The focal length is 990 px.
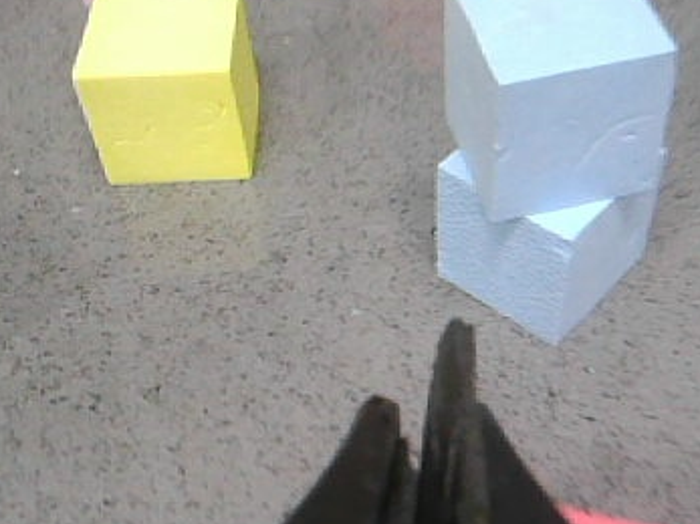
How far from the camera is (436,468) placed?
0.113 m

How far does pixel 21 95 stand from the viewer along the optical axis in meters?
0.494

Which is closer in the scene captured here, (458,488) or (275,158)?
(458,488)

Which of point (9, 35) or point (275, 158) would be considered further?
point (9, 35)

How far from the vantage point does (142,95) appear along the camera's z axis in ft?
1.339

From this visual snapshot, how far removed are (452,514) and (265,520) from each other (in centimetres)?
24.3

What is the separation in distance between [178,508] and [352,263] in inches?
4.77

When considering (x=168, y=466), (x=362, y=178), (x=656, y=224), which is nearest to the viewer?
(x=168, y=466)

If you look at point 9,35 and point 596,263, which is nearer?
point 596,263

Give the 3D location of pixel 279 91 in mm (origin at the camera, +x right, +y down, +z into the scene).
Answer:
(-34, -83, 485)

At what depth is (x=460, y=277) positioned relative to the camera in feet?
1.264

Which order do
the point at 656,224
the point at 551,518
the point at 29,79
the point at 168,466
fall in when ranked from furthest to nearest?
the point at 29,79 → the point at 656,224 → the point at 168,466 → the point at 551,518

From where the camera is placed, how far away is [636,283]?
0.387 metres

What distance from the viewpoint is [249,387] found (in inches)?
14.45

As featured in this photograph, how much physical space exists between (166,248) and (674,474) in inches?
8.66

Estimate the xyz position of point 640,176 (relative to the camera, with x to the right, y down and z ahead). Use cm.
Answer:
(9.9, -2.9, 33.1)

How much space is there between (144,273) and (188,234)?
2.6 centimetres

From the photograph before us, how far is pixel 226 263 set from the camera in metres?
0.410

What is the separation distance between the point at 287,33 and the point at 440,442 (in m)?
0.430

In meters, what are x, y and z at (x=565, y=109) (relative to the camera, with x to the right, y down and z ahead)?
(0.067, -0.047, 0.301)

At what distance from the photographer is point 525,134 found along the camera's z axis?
0.305 metres

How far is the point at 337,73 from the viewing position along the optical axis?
0.492 meters

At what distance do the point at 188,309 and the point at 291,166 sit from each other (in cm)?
8.9
